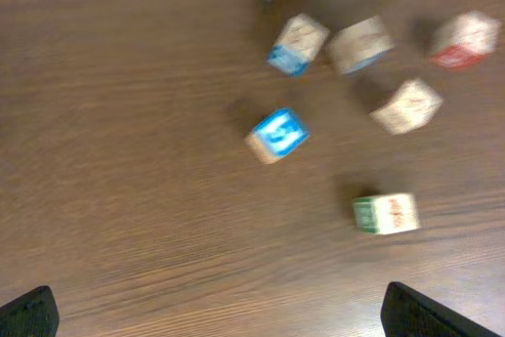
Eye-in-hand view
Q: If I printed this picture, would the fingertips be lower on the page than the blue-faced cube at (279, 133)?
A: Yes.
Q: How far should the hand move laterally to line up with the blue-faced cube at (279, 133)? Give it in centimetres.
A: Right 4.5 centimetres.
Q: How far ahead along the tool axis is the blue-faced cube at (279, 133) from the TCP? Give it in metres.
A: Around 0.180 metres.
